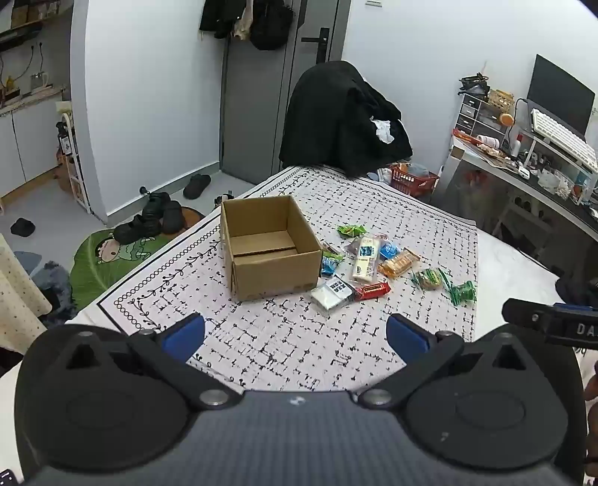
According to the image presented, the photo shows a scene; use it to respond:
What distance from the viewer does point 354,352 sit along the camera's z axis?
1.343 feet

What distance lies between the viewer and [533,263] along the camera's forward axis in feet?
2.17

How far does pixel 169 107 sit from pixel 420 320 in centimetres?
153.6

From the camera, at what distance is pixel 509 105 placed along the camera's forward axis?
0.75 meters

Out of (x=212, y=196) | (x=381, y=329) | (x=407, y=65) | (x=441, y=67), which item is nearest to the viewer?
(x=381, y=329)

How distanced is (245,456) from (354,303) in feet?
1.54

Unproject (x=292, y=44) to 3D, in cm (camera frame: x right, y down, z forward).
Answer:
(-1.7, -108.4, 117.9)

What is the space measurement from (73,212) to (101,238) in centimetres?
44.9

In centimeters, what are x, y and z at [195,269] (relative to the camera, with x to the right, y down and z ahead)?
(-20.2, 4.0, 53.1)

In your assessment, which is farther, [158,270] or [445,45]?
[445,45]

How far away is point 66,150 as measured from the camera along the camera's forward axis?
3.542 feet

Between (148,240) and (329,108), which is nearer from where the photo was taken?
(329,108)

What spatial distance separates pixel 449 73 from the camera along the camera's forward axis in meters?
0.88

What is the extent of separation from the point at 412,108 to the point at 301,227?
3.093 feet

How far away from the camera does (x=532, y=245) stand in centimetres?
96.7

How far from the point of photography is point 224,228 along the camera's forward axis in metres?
0.50

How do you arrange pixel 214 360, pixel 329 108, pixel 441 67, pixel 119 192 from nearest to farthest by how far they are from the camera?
pixel 214 360 < pixel 329 108 < pixel 441 67 < pixel 119 192

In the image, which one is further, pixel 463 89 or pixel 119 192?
pixel 119 192

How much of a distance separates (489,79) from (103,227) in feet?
6.58

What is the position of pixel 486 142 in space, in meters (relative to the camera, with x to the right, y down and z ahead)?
(0.711, -0.399, 0.799)

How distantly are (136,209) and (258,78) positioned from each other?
3.355ft

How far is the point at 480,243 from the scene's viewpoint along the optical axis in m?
0.70

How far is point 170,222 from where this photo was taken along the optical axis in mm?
1289
